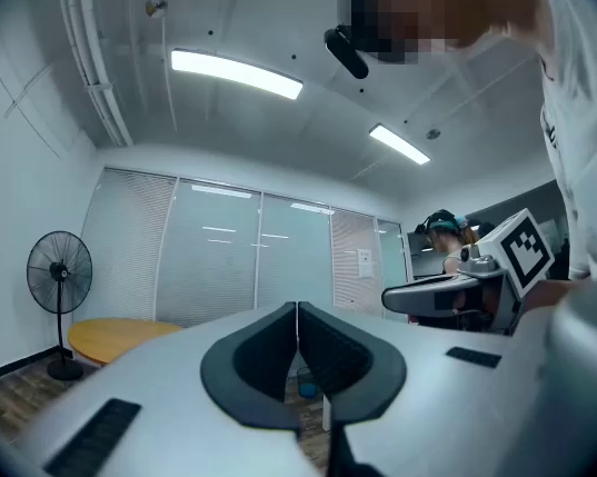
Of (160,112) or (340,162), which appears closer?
(160,112)

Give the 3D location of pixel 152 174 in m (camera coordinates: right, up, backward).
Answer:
(-1.804, 0.761, -1.585)

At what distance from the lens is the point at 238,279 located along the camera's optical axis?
1.86m

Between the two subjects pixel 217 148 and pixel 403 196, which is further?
pixel 403 196

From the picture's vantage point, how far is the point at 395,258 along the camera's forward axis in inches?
125.18

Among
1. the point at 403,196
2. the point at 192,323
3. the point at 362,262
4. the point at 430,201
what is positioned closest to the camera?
the point at 192,323

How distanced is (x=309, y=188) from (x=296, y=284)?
147.2cm

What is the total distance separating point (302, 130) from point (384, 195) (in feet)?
7.44

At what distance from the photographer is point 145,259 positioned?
1.44 metres

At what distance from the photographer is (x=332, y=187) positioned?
2811mm

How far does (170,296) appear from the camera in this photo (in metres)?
1.50

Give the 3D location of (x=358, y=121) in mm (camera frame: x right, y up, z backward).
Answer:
(997, 1898, -2286)

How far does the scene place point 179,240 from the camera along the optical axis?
1.65 m

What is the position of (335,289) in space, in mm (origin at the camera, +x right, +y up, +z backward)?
(525, -741, -2358)

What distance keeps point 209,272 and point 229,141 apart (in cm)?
185.9

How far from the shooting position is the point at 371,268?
2772 mm

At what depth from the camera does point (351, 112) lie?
2139 millimetres

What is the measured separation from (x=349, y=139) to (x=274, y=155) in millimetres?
1413

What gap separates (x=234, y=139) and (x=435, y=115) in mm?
3440

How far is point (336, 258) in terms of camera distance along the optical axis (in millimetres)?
2482

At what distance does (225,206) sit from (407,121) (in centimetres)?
329.3

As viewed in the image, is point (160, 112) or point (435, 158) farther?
point (435, 158)

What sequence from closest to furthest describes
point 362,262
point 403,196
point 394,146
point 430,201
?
1. point 394,146
2. point 362,262
3. point 430,201
4. point 403,196
